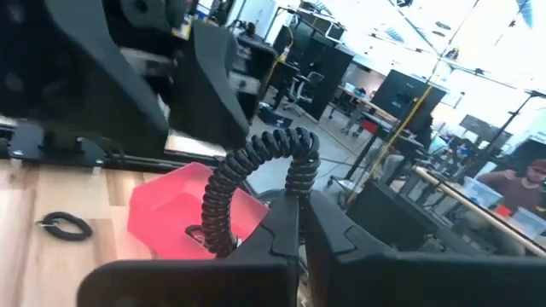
Question: I need the length of the black keychain. Tell me briefly.
Answer: The actual length of the black keychain is close to 6.0 centimetres.

Question: Does the black keychain measure less than 5.1 centimetres from side to side?
Answer: Yep

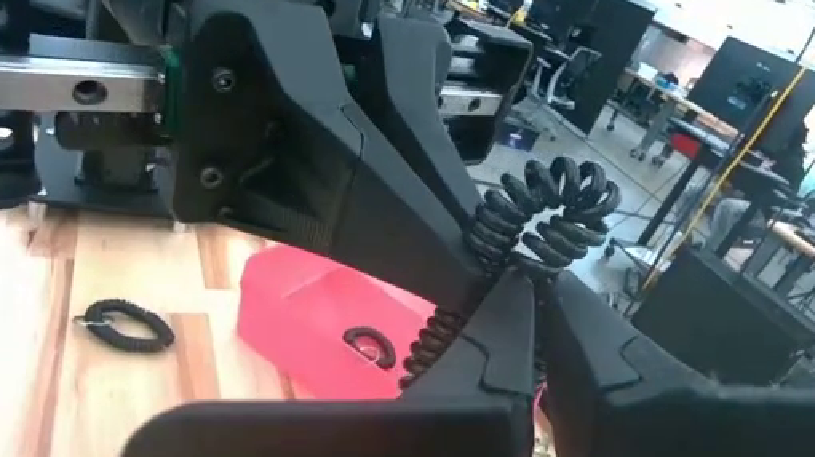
Question: I need the length of the black spring keychain seen at (96, 320). Tell me briefly.
Answer: The actual length of the black spring keychain seen at (96, 320) is close to 6.2 centimetres.

Question: Does the black spring keychain seen at (96, 320) measure less than 6 centimetres from side to side?
Answer: Yep

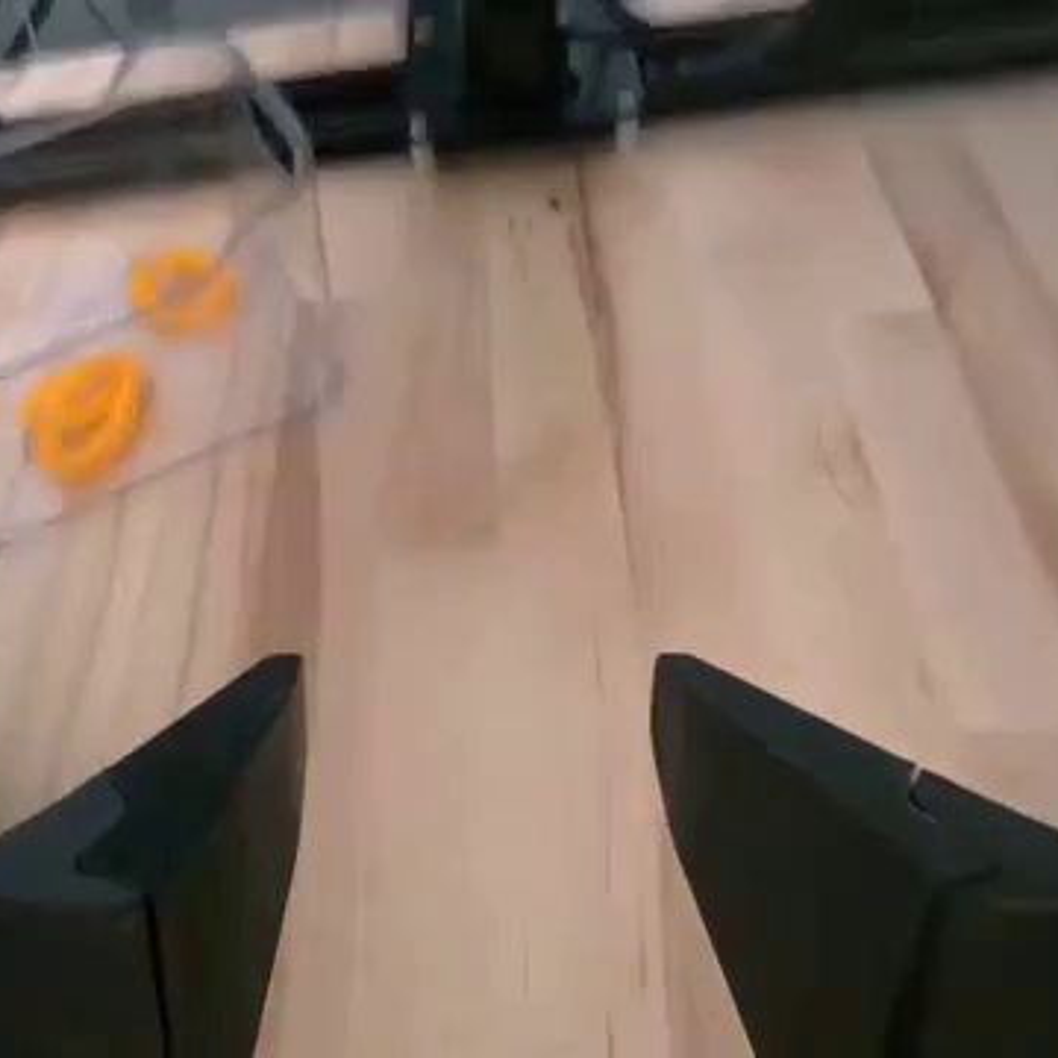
Question: Does the orange coil seen at (186, 289) measure less than 10 centimetres from side to side?
Answer: Yep

